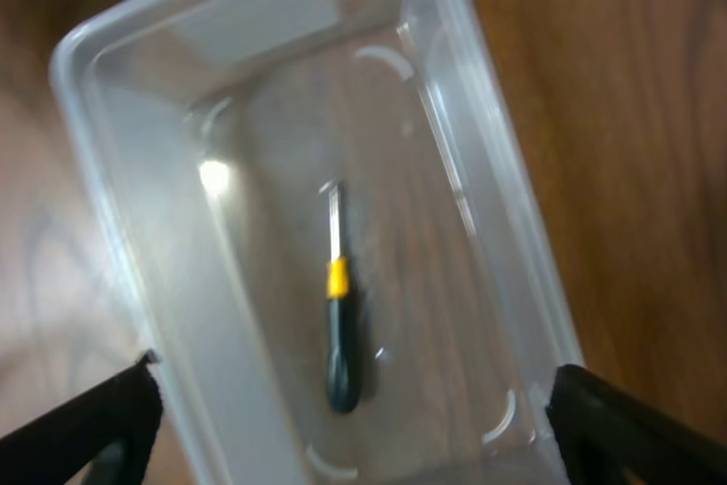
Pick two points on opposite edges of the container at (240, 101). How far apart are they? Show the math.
Physical span ≈ 18.5 cm
Edge pixels: (133, 310), (528, 183)
Apparent span = √((528 - 133)² + (310 - 183)²) = 415 px
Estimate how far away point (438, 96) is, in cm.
27.8
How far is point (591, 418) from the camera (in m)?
0.08
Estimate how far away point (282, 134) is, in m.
0.29
